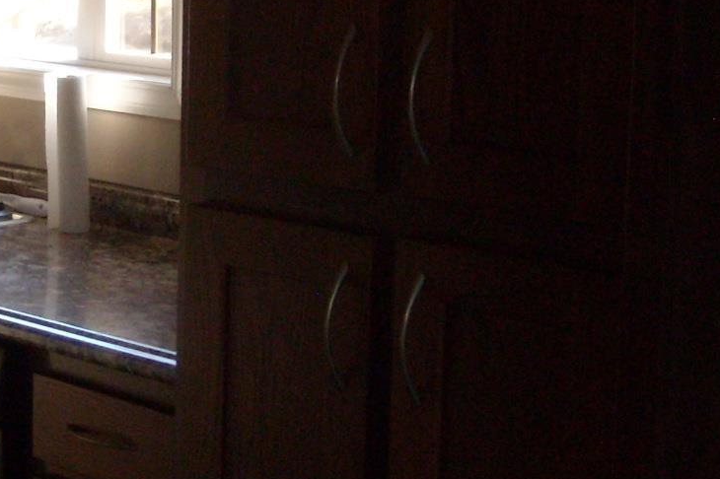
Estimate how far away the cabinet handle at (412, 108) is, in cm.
225.4
